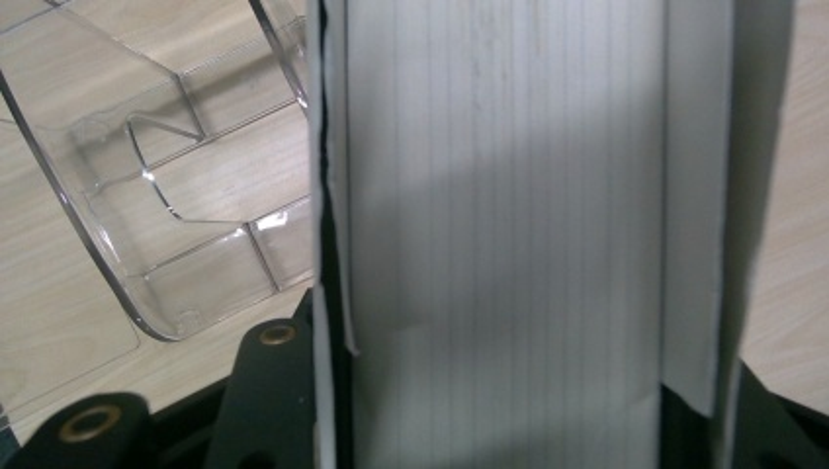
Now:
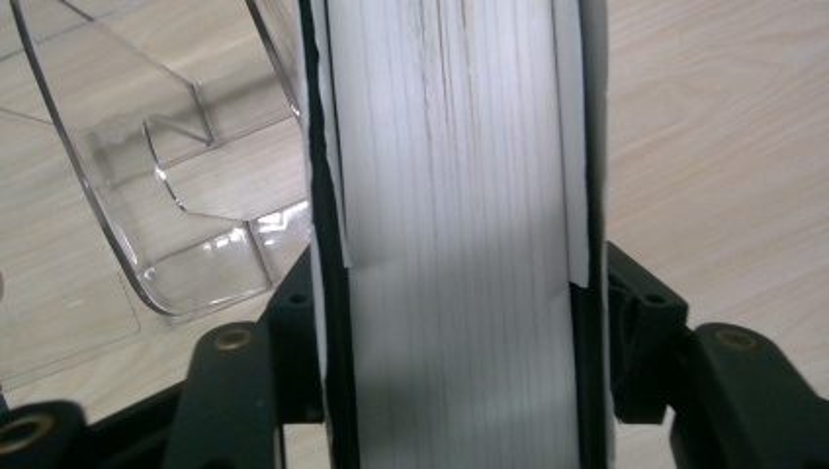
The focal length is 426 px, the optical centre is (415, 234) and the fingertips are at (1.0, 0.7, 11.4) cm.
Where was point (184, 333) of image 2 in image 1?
[188, 345]
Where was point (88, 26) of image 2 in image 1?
[53, 12]
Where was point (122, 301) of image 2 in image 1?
[116, 315]
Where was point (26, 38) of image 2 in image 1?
out of view
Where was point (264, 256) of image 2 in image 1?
[268, 259]
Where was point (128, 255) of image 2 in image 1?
[114, 268]
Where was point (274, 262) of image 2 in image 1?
[279, 264]
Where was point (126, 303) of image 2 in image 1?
[121, 317]
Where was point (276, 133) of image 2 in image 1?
[276, 121]
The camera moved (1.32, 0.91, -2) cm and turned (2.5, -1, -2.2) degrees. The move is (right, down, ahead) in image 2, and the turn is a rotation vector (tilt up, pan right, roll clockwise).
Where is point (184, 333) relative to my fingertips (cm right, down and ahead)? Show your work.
Same point in image 1: (188, 345)
Lens distortion: small
With the camera's turn undone = (188, 345) rotated by (-2.5, 1, 2.2) degrees = (190, 355)
Parallax in y = 355 - 333 = 22 px
Pixels from centre = 355 - 234 = 121 px
Depth = (focal length * move down - pixels from centre * move ahead) / parallax = (426 * 0.91 - 121 * (-2)) / 22 = (387.66 - (-242)) / 22 = 629.66 / 22 = 28.6 cm
Right of the camera = (x - centre x) * depth / focal length = (184 - 415) * 28.6 / 426 = -15.5 cm
Down from the camera = (y - centre y) * depth / focal length = (333 - 234) * 28.6 / 426 = 6.6 cm
From the fingertips = (right, down, depth) - fingertips = (-15.5, 6.6, 28.6) - (1.0, 0.7, 11.4) = (-16.5, 5.9, 17.2) cm
Is that point where the fingertips would close? no
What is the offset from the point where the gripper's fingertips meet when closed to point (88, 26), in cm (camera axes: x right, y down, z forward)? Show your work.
Same point in image 1: (53, 12)
Lens distortion: small
With the camera's turn undone = (53, 12) rotated by (-2.5, 1, 2.2) degrees = (81, 25)
Parallax in x = 81 - 88 = -7 px, too small to triangulate
Depth by eye ~ 21.3 cm
Right of the camera ~ -16.5 cm
Down from the camera ~ -10.6 cm
From the fingertips = (right, down, depth) - fingertips = (-16.5, -10.6, 21.3) - (1.0, 0.7, 11.4) = (-17.5, -11.3, 9.9) cm
Is that point where the fingertips would close? no
